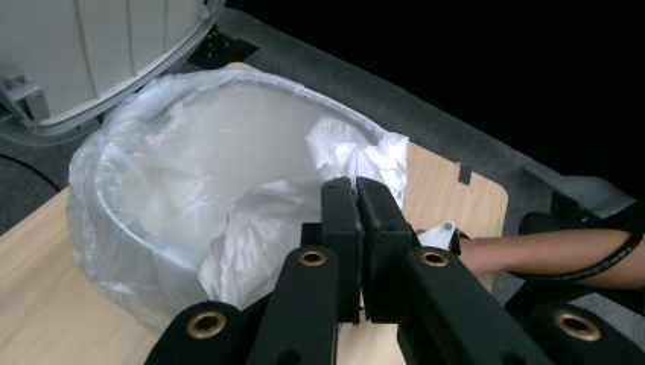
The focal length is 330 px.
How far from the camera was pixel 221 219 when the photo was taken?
0.345 meters

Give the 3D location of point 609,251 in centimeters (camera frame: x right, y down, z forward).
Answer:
(36.7, 8.8, 41.9)

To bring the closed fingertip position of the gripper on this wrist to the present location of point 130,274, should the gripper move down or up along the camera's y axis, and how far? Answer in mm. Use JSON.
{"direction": "down", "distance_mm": 50}

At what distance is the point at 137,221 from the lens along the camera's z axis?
203 mm

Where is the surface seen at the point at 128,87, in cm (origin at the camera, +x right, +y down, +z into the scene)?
(-13.7, -6.7, 23.1)

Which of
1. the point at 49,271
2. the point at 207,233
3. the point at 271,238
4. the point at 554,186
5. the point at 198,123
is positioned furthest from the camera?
the point at 554,186

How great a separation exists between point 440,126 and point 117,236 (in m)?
1.549

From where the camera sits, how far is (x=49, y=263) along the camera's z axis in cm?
40.1

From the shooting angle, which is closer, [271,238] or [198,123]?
[271,238]

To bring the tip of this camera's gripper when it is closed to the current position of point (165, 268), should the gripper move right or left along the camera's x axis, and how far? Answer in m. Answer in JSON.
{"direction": "left", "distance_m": 0.100}

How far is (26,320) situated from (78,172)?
273 millimetres

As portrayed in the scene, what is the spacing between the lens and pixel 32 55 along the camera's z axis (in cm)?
15.6

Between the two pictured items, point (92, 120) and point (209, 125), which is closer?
point (92, 120)

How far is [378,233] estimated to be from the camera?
0.263 feet

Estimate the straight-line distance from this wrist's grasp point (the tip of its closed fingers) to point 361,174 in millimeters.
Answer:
34

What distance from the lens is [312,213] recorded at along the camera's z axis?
14.0 cm

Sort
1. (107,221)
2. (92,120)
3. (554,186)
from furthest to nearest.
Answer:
1. (554,186)
2. (92,120)
3. (107,221)

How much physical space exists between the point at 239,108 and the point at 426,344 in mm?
283

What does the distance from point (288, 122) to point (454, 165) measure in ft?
1.312

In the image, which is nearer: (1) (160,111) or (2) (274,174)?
(1) (160,111)

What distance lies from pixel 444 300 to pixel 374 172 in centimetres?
9.6

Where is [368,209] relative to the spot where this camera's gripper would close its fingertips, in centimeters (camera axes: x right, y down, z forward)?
(0.3, 0.0, -2.2)

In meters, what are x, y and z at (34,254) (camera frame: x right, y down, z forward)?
(-0.356, 0.089, 0.404)

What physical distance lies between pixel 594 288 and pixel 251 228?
0.565 m

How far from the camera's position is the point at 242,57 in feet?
5.339

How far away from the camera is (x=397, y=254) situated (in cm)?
8.0

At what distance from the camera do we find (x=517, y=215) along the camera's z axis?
134.3 centimetres
